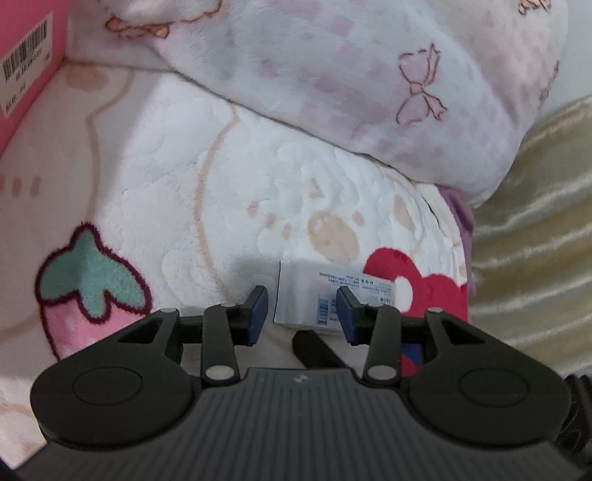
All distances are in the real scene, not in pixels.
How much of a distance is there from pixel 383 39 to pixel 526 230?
23.92 inches

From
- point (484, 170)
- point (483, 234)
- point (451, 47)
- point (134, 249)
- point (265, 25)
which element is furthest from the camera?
point (483, 234)

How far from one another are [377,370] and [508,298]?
589 millimetres

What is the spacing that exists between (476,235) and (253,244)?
66.2 cm

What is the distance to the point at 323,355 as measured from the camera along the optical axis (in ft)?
0.431

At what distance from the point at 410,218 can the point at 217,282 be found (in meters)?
0.203

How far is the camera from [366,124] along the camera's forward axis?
21.2cm

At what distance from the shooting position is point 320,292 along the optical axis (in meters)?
0.163

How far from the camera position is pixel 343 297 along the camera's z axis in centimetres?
12.8

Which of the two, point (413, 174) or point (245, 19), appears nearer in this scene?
point (245, 19)

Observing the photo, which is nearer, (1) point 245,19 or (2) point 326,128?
(1) point 245,19

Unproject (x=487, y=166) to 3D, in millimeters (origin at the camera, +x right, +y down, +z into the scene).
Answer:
(218, -71, 260)

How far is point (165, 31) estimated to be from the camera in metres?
0.126

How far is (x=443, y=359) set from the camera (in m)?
0.060

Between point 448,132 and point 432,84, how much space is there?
2.14 inches

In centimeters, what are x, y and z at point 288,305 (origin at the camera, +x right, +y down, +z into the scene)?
(-0.6, 4.4, 15.6)

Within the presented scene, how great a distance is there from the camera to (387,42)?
160mm

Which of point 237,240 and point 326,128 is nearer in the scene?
point 237,240

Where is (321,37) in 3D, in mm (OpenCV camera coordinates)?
(15, -128, 153)

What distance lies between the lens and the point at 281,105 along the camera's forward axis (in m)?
0.187

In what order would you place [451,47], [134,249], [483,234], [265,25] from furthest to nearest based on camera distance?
[483,234], [451,47], [265,25], [134,249]

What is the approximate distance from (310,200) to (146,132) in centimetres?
11.8

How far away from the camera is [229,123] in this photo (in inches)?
6.74
